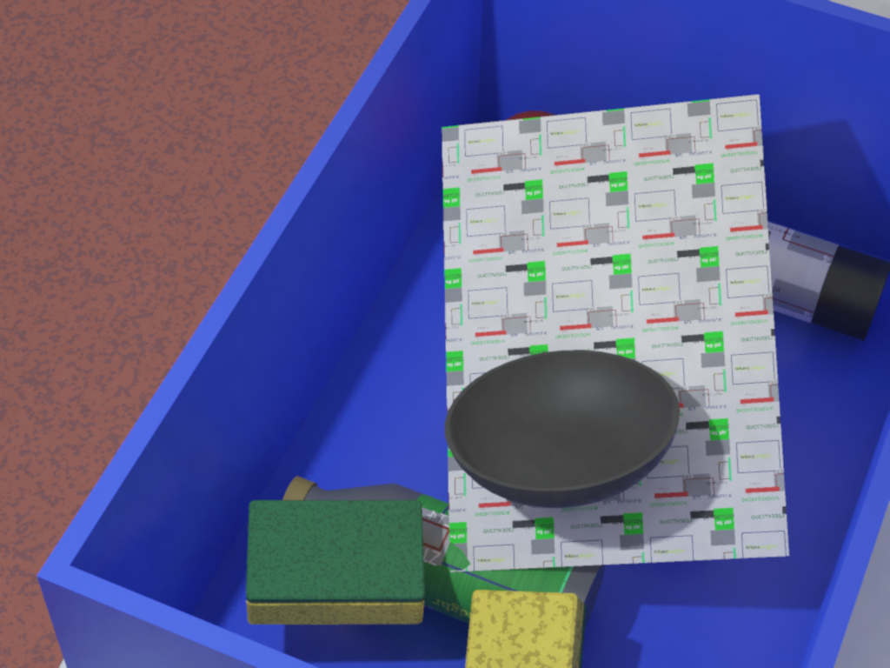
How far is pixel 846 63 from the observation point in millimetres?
1252

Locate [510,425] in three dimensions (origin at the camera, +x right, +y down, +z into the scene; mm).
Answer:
(41, 57, 1139)

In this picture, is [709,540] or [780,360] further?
[780,360]

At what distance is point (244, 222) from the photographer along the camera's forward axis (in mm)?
2284

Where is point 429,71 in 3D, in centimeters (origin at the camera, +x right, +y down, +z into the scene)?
(-1.1, -18.5, 128.1)

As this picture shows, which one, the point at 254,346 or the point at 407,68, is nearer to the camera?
the point at 254,346

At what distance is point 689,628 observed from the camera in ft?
3.90

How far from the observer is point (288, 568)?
1092 millimetres

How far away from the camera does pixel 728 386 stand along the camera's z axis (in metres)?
1.13

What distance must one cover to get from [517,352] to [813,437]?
24.9 centimetres

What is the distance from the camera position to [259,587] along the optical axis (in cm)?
108.3

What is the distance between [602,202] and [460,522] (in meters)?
0.23

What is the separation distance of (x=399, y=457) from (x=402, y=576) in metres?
0.18

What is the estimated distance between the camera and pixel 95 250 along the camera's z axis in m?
2.25

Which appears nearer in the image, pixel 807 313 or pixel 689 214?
pixel 689 214

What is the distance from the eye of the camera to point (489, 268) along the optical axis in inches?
46.66

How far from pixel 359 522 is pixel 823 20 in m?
0.47
